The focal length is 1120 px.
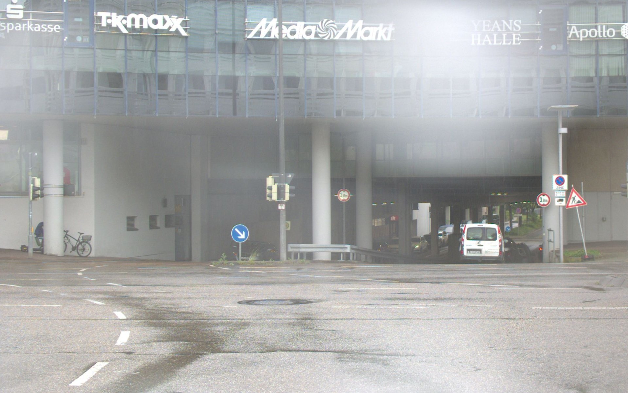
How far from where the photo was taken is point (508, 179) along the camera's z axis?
2543 inches

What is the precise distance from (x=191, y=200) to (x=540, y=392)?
4917 cm

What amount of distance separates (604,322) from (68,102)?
118 feet

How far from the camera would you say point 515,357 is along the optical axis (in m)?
11.0

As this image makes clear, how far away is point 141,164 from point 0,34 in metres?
11.5

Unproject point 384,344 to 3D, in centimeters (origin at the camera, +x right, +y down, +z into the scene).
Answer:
(81, 166, 1240)

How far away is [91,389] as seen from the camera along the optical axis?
30.5 ft

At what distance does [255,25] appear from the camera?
147 ft

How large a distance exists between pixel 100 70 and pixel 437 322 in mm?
30592

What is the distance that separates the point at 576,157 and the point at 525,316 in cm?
3906

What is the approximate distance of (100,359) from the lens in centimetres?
1116

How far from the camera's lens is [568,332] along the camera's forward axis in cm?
1337

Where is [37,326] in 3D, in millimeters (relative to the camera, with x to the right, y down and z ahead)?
(-3551, 1723, 14512)

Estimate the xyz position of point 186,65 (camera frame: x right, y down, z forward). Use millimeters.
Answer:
(-4926, -4975, 44174)

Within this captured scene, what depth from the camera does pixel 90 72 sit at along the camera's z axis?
42814mm

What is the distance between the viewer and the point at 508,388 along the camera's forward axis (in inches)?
356

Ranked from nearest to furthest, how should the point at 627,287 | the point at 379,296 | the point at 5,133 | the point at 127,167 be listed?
the point at 379,296 < the point at 627,287 < the point at 5,133 < the point at 127,167

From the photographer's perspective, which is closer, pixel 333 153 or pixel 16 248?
pixel 16 248

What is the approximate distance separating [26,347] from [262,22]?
33.5 meters

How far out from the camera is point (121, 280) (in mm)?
24569

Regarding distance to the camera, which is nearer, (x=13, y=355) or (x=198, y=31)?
(x=13, y=355)

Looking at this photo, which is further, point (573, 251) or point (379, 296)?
point (573, 251)

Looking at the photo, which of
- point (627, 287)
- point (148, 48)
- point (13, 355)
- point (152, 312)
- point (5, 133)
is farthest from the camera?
point (5, 133)
